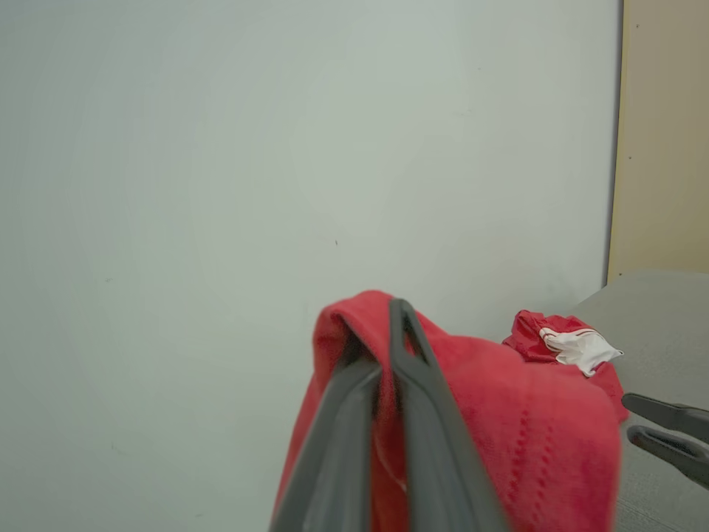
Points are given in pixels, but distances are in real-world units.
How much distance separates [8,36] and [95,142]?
0.438 feet

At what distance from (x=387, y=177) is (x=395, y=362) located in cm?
70.2

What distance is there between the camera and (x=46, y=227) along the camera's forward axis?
0.448 metres

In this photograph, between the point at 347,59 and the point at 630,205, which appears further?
the point at 630,205

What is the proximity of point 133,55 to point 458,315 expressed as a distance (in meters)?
0.834

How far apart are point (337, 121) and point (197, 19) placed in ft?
0.839

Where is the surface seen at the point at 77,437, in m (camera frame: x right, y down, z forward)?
(-0.373, 0.231, 0.483)

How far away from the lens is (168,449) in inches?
21.74

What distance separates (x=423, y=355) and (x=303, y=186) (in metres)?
0.591

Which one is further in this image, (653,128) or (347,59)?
(653,128)

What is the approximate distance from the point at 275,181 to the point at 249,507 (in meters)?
0.589

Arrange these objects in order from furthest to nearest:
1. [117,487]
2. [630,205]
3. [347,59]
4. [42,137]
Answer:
[630,205], [347,59], [117,487], [42,137]

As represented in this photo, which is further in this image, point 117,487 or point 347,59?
point 347,59

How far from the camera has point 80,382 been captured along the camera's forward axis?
0.481m

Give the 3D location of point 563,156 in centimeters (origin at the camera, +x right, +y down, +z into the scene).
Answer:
(71.0, -37.3, 117.8)

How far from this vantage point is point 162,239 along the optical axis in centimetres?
52.4

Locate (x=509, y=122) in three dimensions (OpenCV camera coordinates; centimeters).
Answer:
(43.0, -39.7, 97.5)

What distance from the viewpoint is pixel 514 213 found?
1.039 meters

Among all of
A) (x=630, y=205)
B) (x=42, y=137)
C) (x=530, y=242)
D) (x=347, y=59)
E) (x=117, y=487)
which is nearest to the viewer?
(x=42, y=137)

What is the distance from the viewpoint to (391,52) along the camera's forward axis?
718mm

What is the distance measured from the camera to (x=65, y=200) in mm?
457

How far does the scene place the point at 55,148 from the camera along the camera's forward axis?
44.6 centimetres

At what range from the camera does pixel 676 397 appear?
460 mm
